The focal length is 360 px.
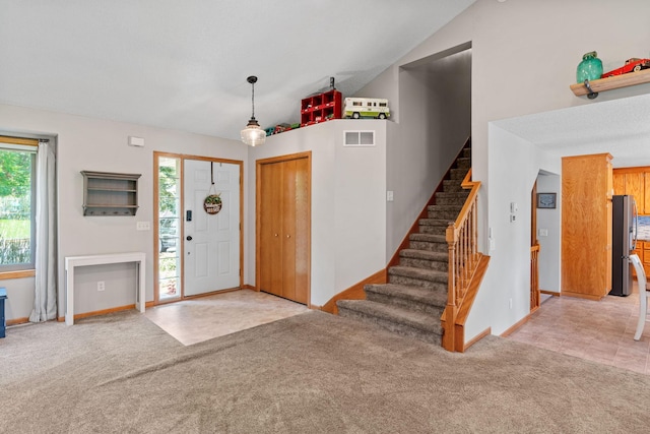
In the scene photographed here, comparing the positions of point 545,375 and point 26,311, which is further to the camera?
point 26,311

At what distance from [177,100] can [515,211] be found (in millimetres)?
4148

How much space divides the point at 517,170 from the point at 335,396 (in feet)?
10.7

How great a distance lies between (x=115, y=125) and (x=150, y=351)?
9.23 ft

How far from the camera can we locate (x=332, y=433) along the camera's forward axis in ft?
6.95

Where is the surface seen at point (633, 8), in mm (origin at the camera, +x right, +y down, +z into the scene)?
(2338, -1579, 2748)

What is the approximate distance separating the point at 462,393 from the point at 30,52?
4540mm

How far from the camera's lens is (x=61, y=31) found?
3059 millimetres

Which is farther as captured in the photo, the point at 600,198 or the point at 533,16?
the point at 600,198

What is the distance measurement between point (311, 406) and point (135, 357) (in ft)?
5.65

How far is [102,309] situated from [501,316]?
466cm

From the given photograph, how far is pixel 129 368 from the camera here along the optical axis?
2924 mm

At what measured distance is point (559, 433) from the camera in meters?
2.14

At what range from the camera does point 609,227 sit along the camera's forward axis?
573 cm

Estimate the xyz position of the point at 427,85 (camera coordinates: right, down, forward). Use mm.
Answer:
(1435, -1842, 5094)

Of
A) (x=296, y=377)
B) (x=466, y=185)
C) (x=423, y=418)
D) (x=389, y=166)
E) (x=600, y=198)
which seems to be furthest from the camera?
(x=600, y=198)

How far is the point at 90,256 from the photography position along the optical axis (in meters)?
4.15

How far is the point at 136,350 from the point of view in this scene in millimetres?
3301

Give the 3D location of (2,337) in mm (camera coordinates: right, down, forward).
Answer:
(-3187, 1194, 3580)

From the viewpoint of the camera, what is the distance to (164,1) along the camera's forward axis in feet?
9.61

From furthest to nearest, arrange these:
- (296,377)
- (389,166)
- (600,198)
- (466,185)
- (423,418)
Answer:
(600,198) → (389,166) → (466,185) → (296,377) → (423,418)

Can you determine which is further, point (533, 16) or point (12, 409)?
point (533, 16)

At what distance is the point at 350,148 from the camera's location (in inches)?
175
